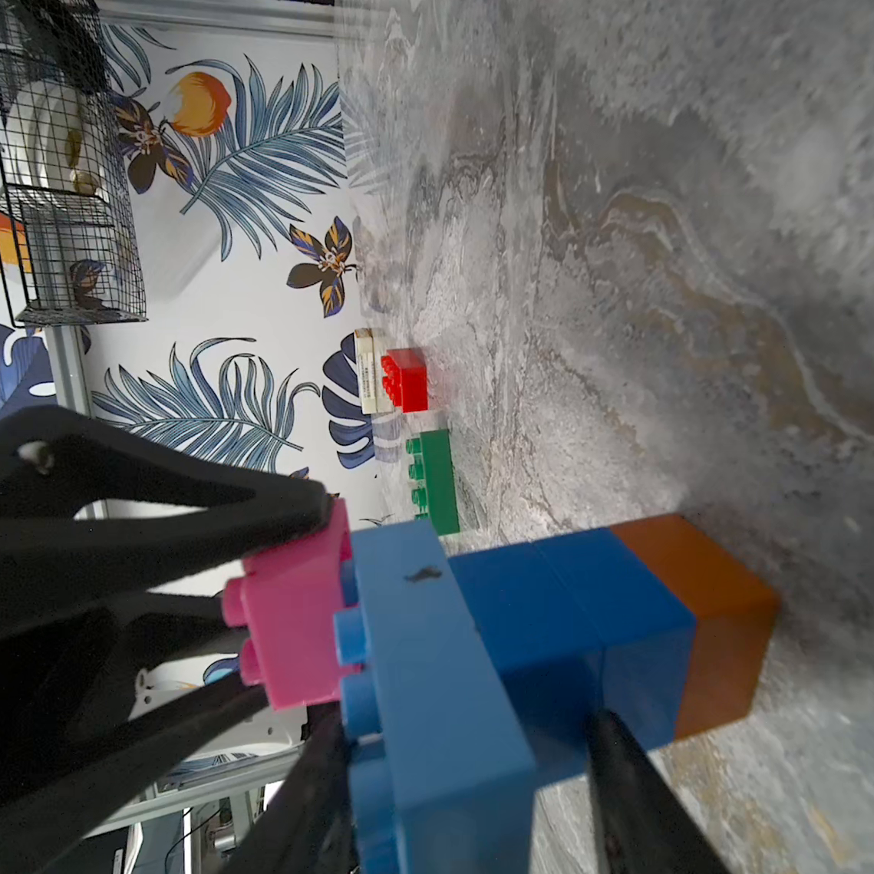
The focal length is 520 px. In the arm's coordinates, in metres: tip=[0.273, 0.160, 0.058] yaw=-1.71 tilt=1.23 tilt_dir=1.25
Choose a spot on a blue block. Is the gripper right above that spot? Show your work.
Blue block: pixel (446, 775)
Spot straight below the gripper: (731, 670)
Gap right in the image ≈ 0.023 m (measured in the arm's xy plane; from this camera angle, the point appears left of the landing spot)
Gap up in the image ≈ 0.021 m (measured in the arm's xy plane; from this camera angle, the point appears below the landing spot)
Image right, in the arm's axes = (cos(yaw), sin(yaw)) = (cos(-1.71), sin(-1.71)) = (-0.139, -0.990)
Image up, in the arm's axes = (-sin(yaw), cos(yaw)) = (0.990, -0.139)
Move = gap right * image right + gap up * image up = 0.023 * (-0.139, -0.990) + 0.021 * (0.990, -0.139) = (0.018, -0.026) m
Target = tip + move = (0.273, 0.160) + (0.018, -0.026) = (0.291, 0.134) m
Length of the move = sqrt(0.018^2 + (-0.026)^2) = 0.032 m
Lined up (within 0.02 m)? 0.032 >= 0.02, so no
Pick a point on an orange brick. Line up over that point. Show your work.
Orange brick: pixel (732, 602)
Spot straight below the gripper: (731, 670)
Gap right in the image ≈ 0.008 m
Gap up in the image ≈ 0.023 m
Image right, in the arm's axes = (cos(yaw), sin(yaw)) = (cos(-1.71), sin(-1.71)) = (-0.139, -0.990)
Image up, in the arm's axes = (-sin(yaw), cos(yaw)) = (0.990, -0.139)
Move = gap right * image right + gap up * image up = 0.008 * (-0.139, -0.990) + 0.023 * (0.990, -0.139) = (0.022, -0.011) m
Target = tip + move = (0.273, 0.160) + (0.022, -0.011) = (0.295, 0.149) m
Length of the move = sqrt(0.022^2 + (-0.011)^2) = 0.025 m
Already lined up (within 0.02 m)? 0.025 >= 0.02, so no
